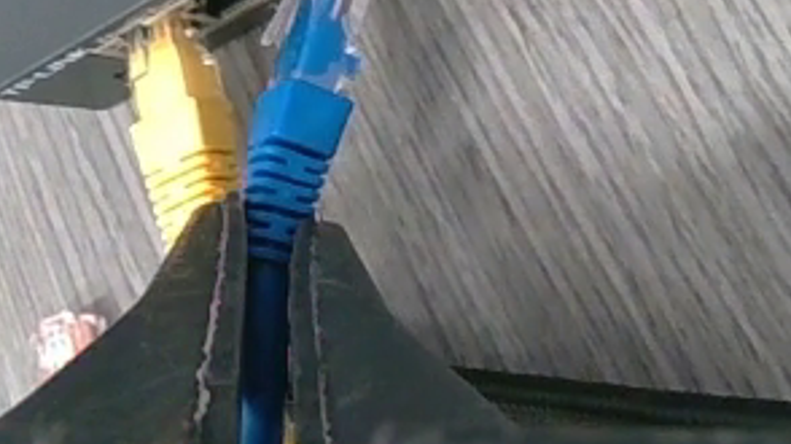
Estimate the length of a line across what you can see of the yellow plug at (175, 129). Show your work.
Actual span ≈ 1.5 cm
Opposite edges: (134, 142), (232, 112)
Span in pixels = √((232 - 134)² + (142 - 112)²) = 102 px
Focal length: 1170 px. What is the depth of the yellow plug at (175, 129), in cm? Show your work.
Depth = focal length × actual span / span in pixels = 1170 × 1.5 / 102 = 17.2 cm
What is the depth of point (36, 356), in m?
0.208
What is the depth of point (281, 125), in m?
0.141
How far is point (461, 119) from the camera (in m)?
0.159
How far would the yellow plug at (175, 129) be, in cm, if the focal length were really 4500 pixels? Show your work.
Depth = focal length × actual span / span in pixels = 4500 × 1.5 / 102 = 66.2 cm
